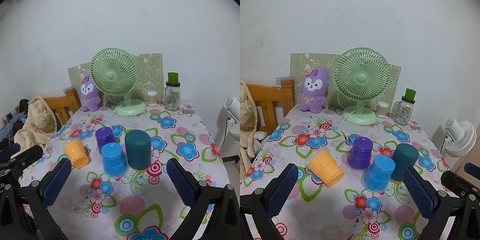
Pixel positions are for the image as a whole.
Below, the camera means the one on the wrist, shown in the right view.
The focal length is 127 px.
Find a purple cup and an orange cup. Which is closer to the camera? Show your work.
Purple cup: pixel (360, 153), depth ≈ 31.5 cm
Orange cup: pixel (325, 168), depth ≈ 27.5 cm
Comparison: 27.5 < 31.5
Answer: orange cup
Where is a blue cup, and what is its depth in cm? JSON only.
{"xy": [379, 174], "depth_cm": 26.2}
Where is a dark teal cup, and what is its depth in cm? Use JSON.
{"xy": [404, 162], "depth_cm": 27.4}
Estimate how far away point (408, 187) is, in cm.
9.5
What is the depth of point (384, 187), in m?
0.281
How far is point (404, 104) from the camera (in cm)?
57.0
